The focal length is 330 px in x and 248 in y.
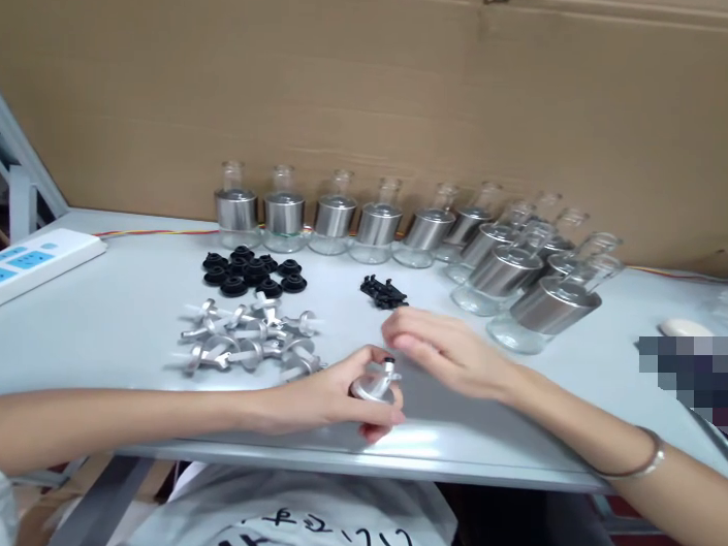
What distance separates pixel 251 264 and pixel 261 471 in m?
0.31

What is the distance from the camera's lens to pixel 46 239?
0.36 metres

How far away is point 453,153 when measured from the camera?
0.44m

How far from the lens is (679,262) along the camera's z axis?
0.58 meters

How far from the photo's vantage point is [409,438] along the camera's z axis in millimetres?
272

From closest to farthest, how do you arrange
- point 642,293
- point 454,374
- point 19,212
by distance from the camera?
point 454,374, point 19,212, point 642,293

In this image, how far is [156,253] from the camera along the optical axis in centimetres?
40.6

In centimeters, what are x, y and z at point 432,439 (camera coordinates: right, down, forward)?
(5.4, 17.9, 27.4)

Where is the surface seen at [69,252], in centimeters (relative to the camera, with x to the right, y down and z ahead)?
(-35.0, -3.3, 34.9)

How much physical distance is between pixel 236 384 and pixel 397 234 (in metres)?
0.33

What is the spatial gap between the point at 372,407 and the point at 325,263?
28.0 centimetres

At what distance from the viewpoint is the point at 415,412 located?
281mm

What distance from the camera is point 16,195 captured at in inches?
15.80

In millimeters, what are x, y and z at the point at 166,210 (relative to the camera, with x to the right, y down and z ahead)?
(-342, -142, 526)

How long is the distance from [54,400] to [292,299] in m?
0.23

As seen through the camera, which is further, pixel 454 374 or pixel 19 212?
pixel 19 212

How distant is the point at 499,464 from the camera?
27.1 cm

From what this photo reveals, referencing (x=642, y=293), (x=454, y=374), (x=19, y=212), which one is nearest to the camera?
(x=454, y=374)

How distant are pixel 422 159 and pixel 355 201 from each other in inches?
4.55

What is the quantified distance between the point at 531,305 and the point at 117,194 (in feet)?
2.16

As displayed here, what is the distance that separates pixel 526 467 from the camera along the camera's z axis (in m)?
0.27
